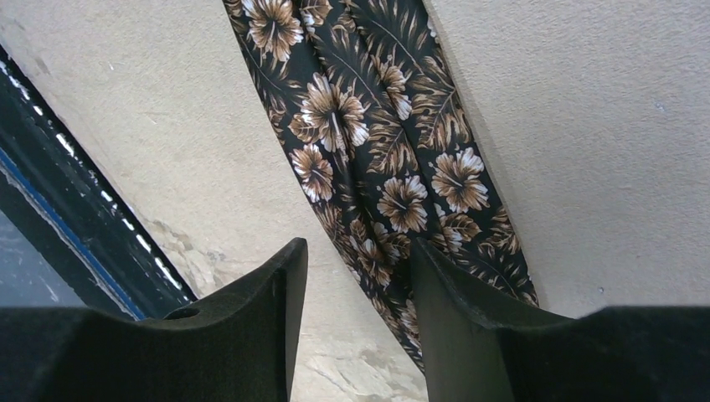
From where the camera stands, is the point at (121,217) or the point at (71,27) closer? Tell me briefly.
Closer: the point at (71,27)
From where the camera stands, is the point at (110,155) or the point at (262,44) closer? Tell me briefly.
Closer: the point at (262,44)
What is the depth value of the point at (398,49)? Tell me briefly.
12.0 cm or so.
